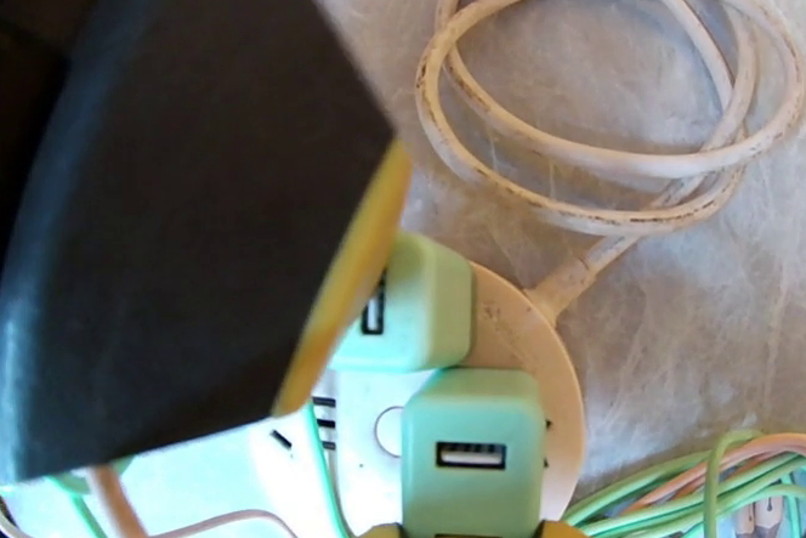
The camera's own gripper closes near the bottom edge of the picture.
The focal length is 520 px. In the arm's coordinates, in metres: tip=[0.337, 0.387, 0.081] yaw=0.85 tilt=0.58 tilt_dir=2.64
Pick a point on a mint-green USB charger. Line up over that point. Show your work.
Mint-green USB charger: at (414, 327)
Going straight down, the gripper lands at: (478, 532)
Offset right in the image ≈ -0.012 m
Offset up in the image ≈ 0.040 m
Image right, in the arm's axes = (cos(yaw), sin(yaw)) = (cos(0.85), sin(0.85)) = (0.660, 0.751)
Image up, in the arm's axes = (-sin(yaw), cos(yaw)) = (-0.751, 0.660)
Move = offset right × image right + offset up × image up = -0.012 × (0.660, 0.751) + 0.040 × (-0.751, 0.660) = (-0.038, 0.017) m
Goal = tip + move = (0.337, 0.387) + (-0.038, 0.017) = (0.299, 0.404) m
Distance to move = √((-0.038)² + 0.017²) = 0.042 m
Lined up already (within 0.02 m)? 0.042 ≥ 0.02, so no
